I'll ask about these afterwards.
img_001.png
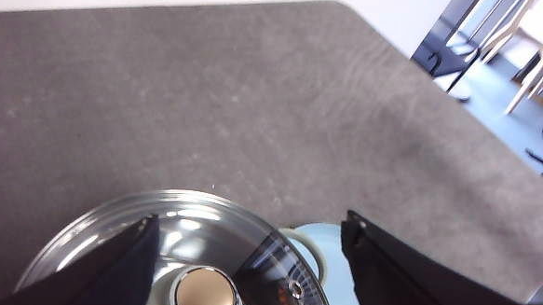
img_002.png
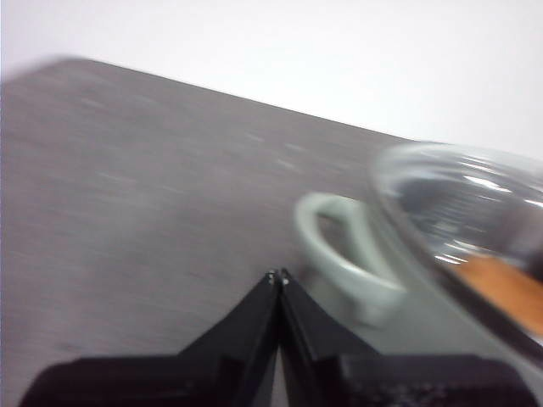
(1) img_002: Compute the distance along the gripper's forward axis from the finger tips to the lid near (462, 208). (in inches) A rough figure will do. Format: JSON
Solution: {"result_in": 6}
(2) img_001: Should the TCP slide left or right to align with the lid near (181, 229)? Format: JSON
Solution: {"result": "left"}
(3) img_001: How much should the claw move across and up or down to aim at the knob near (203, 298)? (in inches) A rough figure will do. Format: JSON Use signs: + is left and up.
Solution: {"left_in": 1, "up_in": -5}
